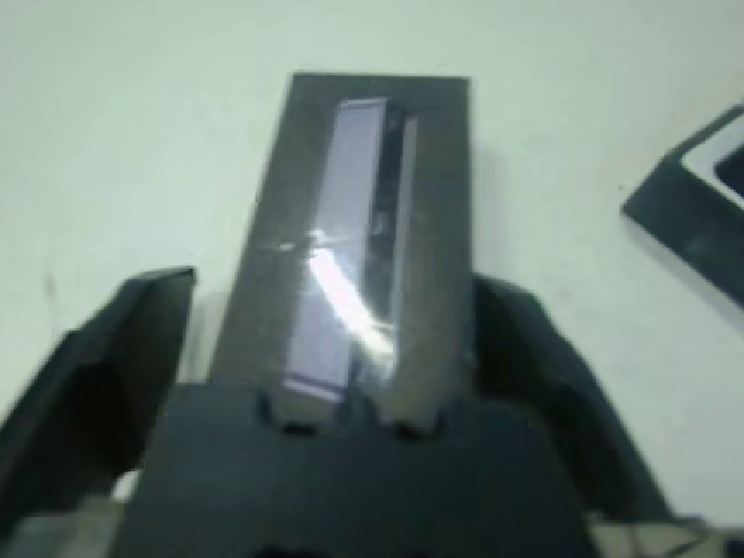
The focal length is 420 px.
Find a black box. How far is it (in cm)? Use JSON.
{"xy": [352, 299], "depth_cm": 8.9}
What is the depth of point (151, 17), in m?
0.182
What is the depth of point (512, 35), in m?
0.165
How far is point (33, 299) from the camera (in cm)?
12.6
